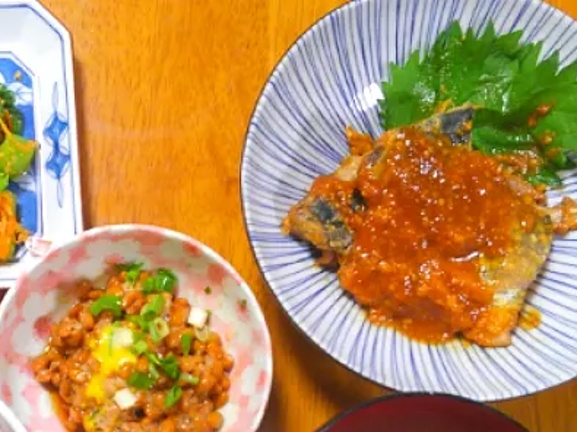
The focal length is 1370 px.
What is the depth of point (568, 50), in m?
0.487
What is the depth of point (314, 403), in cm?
49.3
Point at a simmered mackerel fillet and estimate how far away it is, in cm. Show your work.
Position in the image: (433, 231)
Endpoints: (310, 190), (541, 269)
Apparent size = sqrt((541 - 310)^2 + (269 - 190)^2) = 244 px
True size: about 8.6 cm
Depth = focal length * true size / apparent size = 1370 * 8.6 / 244 = 48.3 cm
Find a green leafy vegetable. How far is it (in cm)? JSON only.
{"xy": [501, 95], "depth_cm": 49.4}
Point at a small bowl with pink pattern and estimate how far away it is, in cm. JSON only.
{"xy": [60, 298], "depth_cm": 48.1}
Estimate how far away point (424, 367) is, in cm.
47.5
